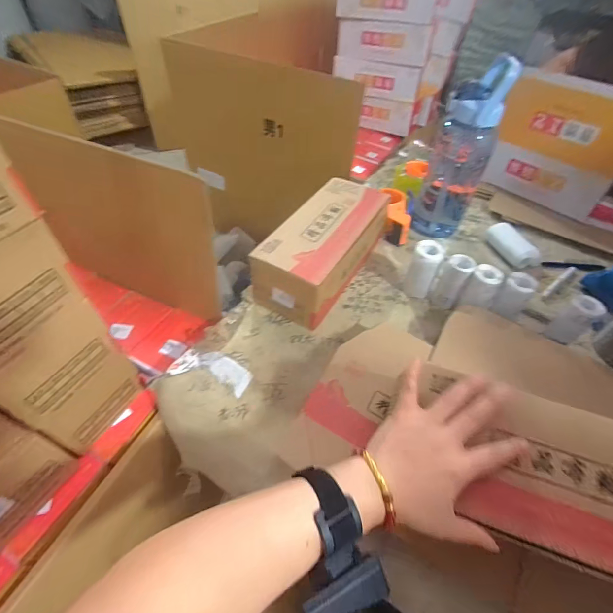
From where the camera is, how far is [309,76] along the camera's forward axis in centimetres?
103.9

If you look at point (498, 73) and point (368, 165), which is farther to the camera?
point (368, 165)

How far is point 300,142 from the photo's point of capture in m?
1.116

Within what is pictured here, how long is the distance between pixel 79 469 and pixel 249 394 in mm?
252

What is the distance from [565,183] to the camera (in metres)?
0.943

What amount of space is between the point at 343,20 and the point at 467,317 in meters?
1.235

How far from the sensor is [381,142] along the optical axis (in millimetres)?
1410

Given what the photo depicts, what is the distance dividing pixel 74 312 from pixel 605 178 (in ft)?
3.806

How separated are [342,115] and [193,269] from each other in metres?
0.721

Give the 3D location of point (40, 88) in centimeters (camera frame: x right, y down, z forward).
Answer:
(-123.3, -100.7, 161.2)

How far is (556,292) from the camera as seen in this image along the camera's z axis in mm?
712

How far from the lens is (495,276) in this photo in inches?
22.89

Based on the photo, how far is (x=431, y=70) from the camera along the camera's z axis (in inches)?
61.13

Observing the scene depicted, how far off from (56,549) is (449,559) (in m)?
0.469

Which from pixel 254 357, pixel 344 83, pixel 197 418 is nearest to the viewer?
pixel 197 418

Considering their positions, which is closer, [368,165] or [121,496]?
[121,496]

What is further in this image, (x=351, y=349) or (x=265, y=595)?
(x=351, y=349)

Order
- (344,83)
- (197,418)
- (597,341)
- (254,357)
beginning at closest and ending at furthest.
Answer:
(197,418)
(254,357)
(597,341)
(344,83)

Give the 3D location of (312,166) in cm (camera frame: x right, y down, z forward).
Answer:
(2.0, -45.3, 112.6)

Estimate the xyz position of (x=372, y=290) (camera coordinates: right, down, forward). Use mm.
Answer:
(129, -31, 682)

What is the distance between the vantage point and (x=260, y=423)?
495 mm

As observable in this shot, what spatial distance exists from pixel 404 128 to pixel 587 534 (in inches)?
55.55

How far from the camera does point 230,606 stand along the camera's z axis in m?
0.209
